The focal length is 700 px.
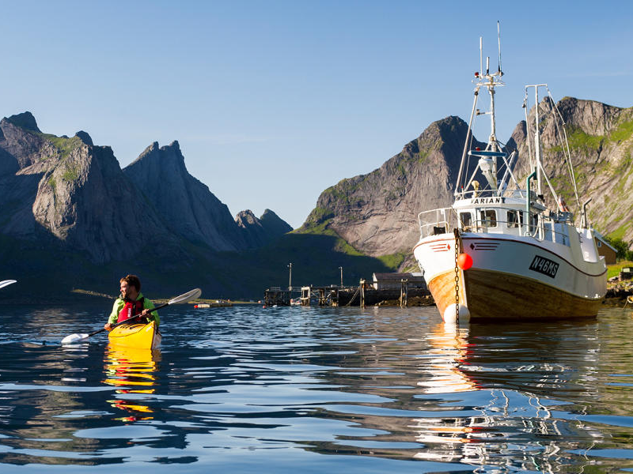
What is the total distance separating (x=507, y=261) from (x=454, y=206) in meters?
6.02

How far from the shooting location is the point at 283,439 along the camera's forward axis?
27.0 feet

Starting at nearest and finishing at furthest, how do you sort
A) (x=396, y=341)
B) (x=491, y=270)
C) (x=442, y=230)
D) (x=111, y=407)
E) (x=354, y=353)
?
(x=111, y=407) < (x=354, y=353) < (x=396, y=341) < (x=491, y=270) < (x=442, y=230)

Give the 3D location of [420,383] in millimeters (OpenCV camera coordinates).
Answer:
(1938, 2743, 13207)

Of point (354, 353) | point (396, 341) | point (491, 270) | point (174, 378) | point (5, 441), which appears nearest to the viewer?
point (5, 441)

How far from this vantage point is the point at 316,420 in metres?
9.51

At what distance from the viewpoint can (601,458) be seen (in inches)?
276

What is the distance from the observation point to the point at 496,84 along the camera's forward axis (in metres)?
46.9

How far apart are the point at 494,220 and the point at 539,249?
4356 mm

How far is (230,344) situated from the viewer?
26712mm

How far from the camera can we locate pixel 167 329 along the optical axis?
4086 centimetres

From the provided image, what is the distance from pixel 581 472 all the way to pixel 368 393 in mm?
5771

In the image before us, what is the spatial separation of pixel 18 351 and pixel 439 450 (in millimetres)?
18265

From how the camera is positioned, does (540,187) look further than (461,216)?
Yes

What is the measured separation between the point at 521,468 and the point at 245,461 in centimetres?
267

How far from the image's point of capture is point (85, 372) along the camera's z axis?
51.4ft

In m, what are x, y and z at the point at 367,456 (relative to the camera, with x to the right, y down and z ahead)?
(0.53, 2.27, 7.29)

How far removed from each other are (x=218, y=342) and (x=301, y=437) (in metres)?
20.1

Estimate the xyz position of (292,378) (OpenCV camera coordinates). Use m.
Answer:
(-0.52, 3.02, 14.87)

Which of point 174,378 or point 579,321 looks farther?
point 579,321

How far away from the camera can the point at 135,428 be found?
8.77 m

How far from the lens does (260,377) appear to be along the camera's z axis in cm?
1523
